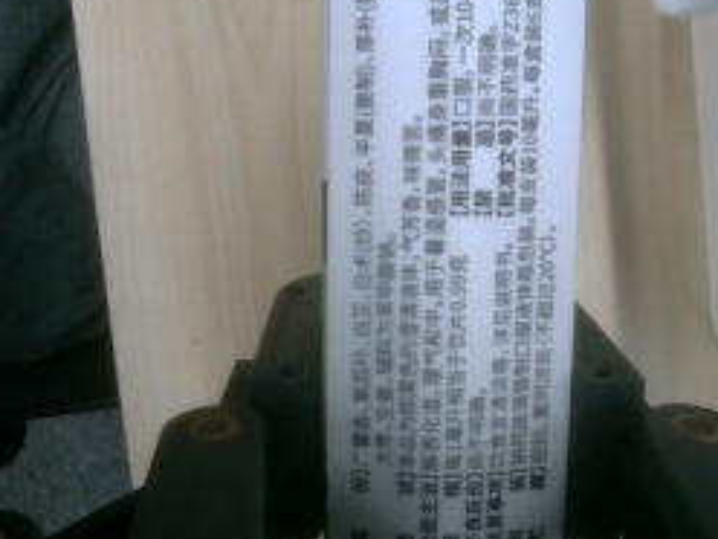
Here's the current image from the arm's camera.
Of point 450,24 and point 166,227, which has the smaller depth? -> point 450,24
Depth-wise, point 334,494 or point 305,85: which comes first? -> point 334,494
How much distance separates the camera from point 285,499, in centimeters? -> 7.7
